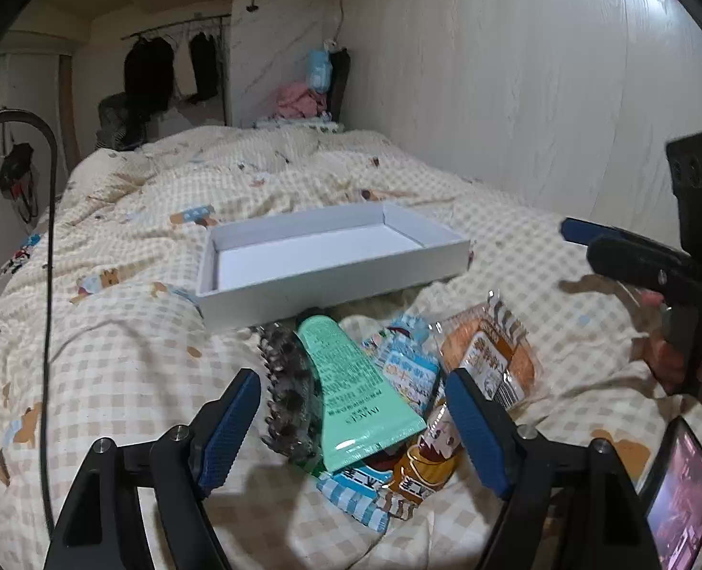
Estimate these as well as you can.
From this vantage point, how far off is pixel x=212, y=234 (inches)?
Roughly 14.1 in from the viewpoint.
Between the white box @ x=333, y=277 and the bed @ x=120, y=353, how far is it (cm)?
Close to 17.1 cm.
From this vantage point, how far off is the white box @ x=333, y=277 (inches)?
Its depth is about 9.5 in.
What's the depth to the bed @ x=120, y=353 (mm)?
Estimated at 127 mm.
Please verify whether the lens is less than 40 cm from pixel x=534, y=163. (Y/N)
N.
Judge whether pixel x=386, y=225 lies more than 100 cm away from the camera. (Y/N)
N.
